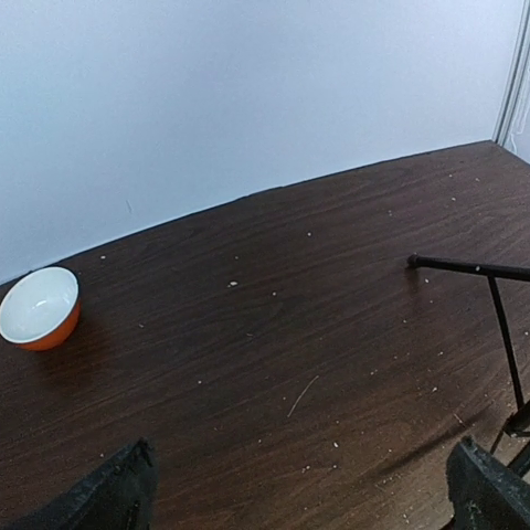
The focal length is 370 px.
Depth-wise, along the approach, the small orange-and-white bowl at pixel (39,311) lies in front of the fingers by 27.0 cm.
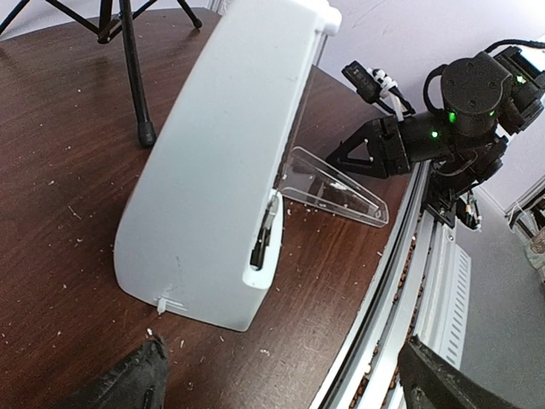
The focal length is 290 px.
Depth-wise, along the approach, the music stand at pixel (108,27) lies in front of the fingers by 27.7 cm.
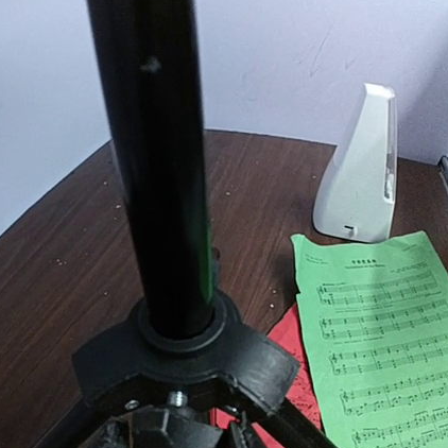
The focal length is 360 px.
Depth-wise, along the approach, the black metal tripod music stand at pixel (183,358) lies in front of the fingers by 1.2 cm.
